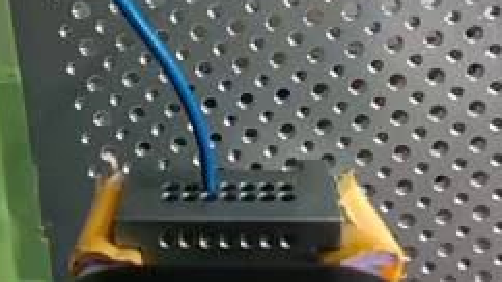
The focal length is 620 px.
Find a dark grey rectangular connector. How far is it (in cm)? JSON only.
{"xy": [268, 220], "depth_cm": 11.2}
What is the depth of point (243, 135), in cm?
34.5
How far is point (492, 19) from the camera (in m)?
0.321
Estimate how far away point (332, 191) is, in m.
0.119
